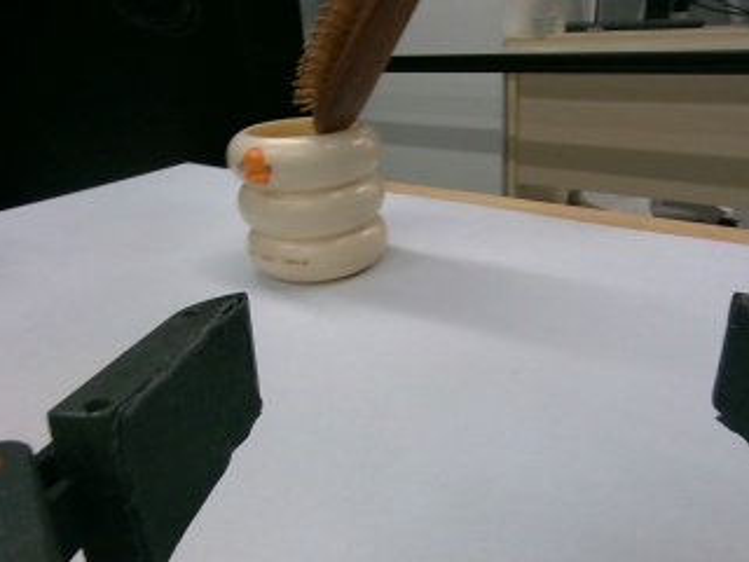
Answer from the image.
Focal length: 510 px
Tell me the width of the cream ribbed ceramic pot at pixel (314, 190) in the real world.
about 9.5 cm
